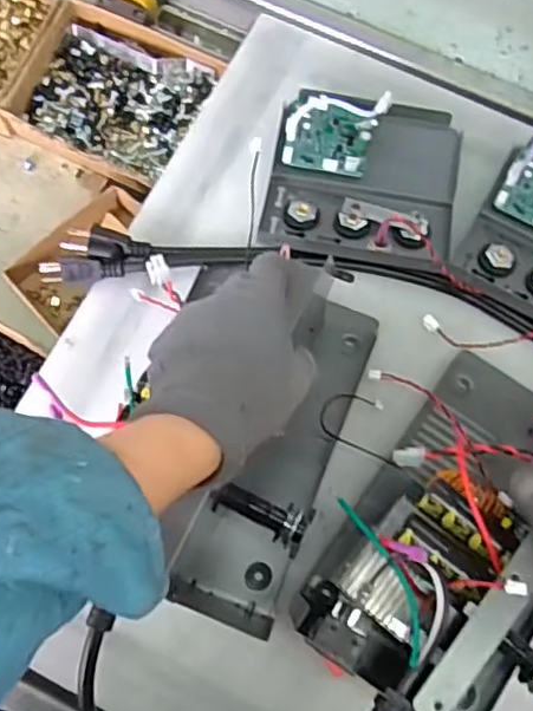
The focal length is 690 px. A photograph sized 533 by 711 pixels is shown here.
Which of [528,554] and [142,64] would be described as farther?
[142,64]

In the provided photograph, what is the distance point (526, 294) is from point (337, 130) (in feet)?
0.686

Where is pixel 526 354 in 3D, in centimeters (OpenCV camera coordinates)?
(19.8, 0.0, 52.4)

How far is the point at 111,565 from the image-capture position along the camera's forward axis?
0.857 ft

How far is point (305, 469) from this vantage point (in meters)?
0.531

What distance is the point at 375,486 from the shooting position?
0.529m

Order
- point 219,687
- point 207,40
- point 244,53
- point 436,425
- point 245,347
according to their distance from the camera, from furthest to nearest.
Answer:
point 207,40
point 244,53
point 436,425
point 219,687
point 245,347

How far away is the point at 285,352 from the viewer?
0.369 metres

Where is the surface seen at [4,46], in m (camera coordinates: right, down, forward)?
(-0.261, -0.307, 0.699)

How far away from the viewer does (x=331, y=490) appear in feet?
1.732

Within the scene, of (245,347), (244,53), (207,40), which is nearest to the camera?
(245,347)

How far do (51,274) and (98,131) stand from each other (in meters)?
0.183

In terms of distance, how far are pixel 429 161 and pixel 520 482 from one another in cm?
31.6

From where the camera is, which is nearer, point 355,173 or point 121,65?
point 355,173

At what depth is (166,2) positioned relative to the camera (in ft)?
2.299

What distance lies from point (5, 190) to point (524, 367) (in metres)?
0.510

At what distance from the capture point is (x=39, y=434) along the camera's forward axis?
0.258 meters

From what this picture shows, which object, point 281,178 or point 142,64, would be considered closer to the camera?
point 281,178

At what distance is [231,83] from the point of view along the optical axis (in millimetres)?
637

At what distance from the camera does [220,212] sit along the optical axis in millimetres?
600

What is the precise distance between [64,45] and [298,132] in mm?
280

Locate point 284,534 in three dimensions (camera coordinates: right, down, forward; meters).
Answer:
(0.011, 0.113, 0.434)

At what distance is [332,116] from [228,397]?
34.9cm
